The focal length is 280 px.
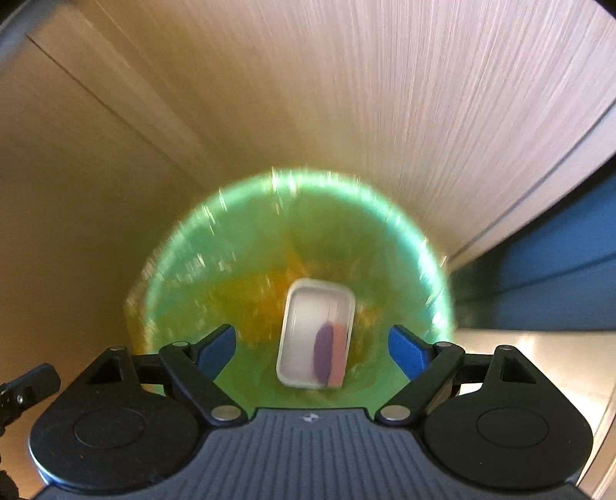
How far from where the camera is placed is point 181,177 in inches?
13.83

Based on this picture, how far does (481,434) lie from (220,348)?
0.307ft

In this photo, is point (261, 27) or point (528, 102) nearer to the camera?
point (528, 102)

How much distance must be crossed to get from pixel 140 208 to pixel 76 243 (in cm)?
9.8

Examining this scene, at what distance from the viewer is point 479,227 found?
261 mm

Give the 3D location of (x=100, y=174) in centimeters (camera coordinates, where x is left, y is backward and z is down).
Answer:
(23.0, -23.8, -9.4)

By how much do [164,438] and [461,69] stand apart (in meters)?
0.19

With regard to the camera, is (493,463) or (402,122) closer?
(493,463)

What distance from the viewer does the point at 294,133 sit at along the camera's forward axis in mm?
269

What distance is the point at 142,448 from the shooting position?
4.0 centimetres

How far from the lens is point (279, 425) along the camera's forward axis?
0.05 m

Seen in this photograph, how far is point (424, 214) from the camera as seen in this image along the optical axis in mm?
311

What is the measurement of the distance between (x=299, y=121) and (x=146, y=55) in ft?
0.55

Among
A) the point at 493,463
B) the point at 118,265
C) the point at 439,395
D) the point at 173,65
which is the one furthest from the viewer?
the point at 118,265

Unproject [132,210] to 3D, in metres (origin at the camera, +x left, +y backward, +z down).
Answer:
(0.223, -0.301, -0.063)

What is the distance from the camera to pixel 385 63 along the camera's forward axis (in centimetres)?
13.6

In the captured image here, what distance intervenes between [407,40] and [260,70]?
12.2cm

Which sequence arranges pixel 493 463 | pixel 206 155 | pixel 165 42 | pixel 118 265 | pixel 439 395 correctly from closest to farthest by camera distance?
pixel 493 463
pixel 439 395
pixel 165 42
pixel 118 265
pixel 206 155

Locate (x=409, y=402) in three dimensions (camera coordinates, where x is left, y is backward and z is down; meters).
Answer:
(-0.023, -0.061, 0.035)

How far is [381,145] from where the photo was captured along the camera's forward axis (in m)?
0.23

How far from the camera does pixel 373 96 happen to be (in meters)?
0.17

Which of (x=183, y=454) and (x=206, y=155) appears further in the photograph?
(x=206, y=155)

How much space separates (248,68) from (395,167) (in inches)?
6.21
